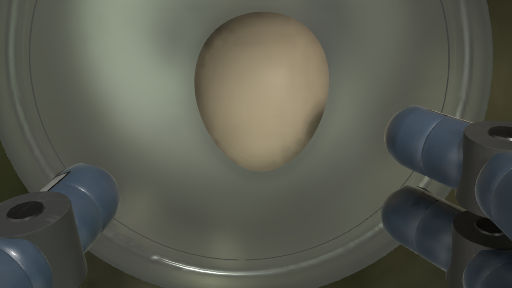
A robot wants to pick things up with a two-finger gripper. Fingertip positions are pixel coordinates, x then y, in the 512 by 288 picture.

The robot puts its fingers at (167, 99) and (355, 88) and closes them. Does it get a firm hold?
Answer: Yes

